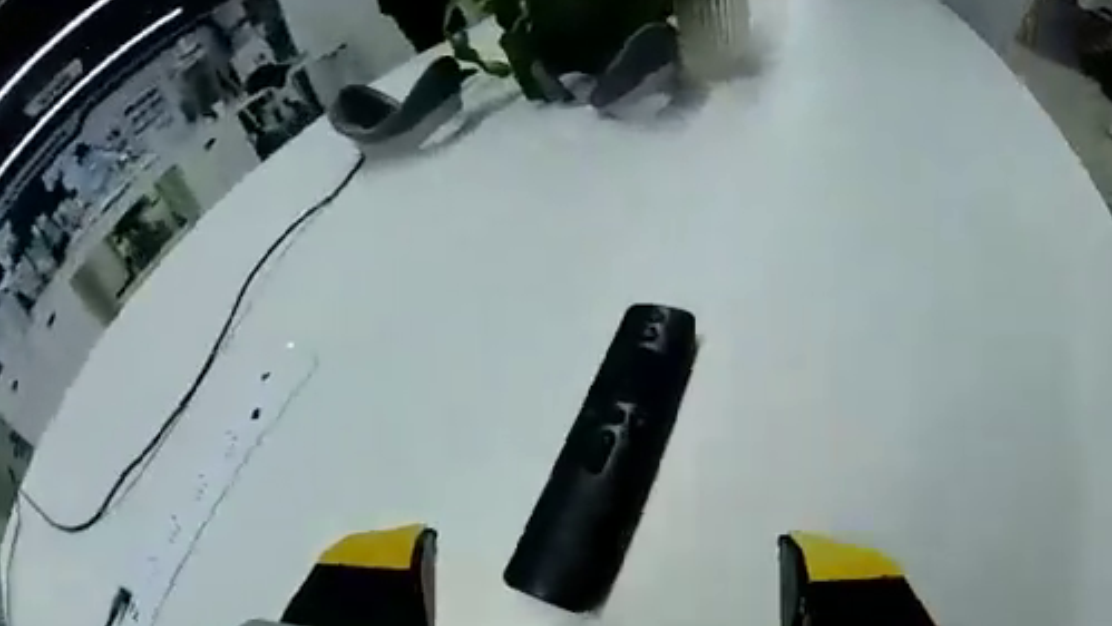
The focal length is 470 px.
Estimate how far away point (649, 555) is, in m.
0.172
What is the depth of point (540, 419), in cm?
22.5
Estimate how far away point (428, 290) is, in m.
0.307
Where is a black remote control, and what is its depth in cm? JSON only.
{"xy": [571, 551], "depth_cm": 16.2}
